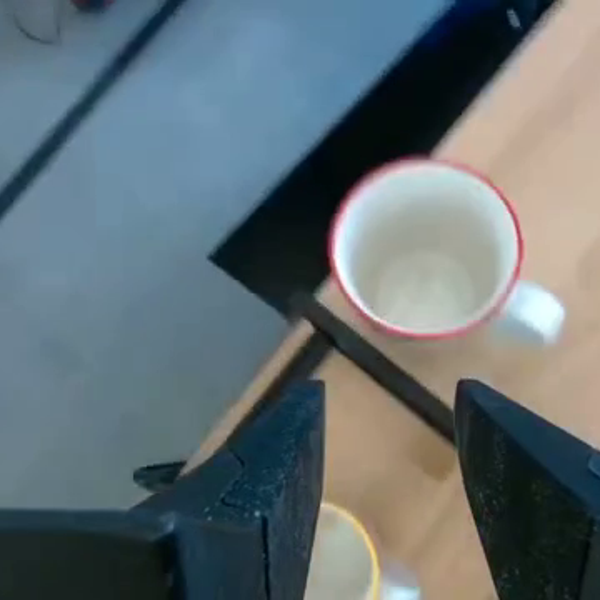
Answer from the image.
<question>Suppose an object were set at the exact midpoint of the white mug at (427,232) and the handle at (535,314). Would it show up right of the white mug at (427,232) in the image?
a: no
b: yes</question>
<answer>b</answer>
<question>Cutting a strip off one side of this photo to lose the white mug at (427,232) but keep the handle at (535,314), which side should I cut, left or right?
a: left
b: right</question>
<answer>a</answer>
